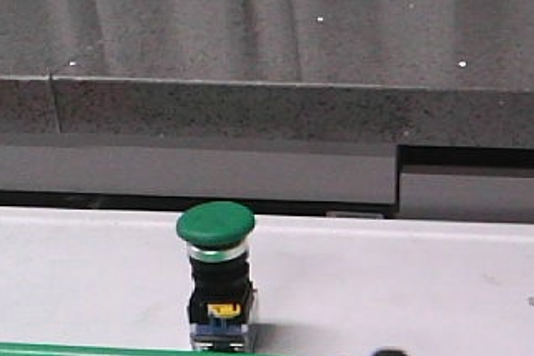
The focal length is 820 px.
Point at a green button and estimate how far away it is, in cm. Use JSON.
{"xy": [213, 225], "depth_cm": 39.5}
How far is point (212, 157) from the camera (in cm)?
55.9
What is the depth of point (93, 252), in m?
0.525
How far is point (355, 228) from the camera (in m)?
0.547
